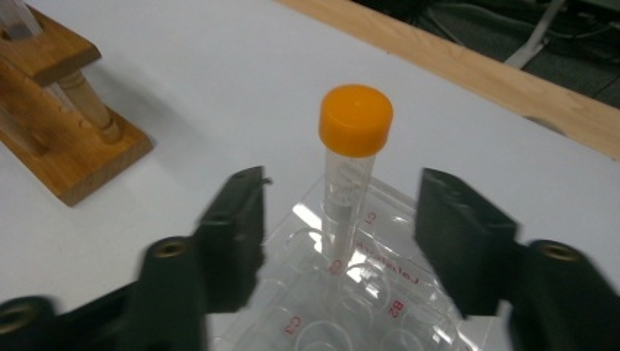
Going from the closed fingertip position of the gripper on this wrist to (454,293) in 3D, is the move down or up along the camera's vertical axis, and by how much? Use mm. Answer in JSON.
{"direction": "down", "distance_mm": 23}

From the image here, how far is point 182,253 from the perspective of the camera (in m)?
0.06

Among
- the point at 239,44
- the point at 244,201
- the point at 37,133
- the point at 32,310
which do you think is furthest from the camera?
the point at 239,44

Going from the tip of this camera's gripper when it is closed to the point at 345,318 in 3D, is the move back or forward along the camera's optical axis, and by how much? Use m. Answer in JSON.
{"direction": "forward", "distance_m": 0.055}

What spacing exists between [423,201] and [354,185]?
0.077 feet

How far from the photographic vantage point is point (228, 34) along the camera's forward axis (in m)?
0.34

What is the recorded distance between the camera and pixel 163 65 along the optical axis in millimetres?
306

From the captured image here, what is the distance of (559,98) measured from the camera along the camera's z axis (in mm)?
304

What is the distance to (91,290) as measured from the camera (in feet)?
0.58

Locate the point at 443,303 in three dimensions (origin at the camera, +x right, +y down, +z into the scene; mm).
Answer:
(73, 69, 171)

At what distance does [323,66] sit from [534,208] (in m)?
0.21

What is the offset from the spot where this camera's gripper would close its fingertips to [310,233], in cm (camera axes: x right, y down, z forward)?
(-0.8, 3.0, 8.5)

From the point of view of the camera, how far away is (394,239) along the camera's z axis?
0.639 feet

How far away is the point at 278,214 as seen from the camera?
0.21 meters

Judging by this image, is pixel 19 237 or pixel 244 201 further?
pixel 19 237

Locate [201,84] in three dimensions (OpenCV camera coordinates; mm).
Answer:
(-98, -83, 288)

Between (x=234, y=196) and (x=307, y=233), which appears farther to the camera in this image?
(x=307, y=233)

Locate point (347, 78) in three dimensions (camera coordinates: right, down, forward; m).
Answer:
(0.035, -0.089, 0.292)

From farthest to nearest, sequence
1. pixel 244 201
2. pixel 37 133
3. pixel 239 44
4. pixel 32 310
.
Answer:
pixel 239 44, pixel 37 133, pixel 244 201, pixel 32 310

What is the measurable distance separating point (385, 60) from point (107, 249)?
0.28 metres

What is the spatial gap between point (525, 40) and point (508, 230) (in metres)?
1.81

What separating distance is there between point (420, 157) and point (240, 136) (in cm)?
13.7

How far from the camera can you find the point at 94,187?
21.6cm

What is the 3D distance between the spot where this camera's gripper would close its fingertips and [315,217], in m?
0.10

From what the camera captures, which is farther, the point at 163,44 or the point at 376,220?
the point at 163,44

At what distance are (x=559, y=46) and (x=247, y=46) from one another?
1682 mm

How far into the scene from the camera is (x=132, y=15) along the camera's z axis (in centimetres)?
36.4
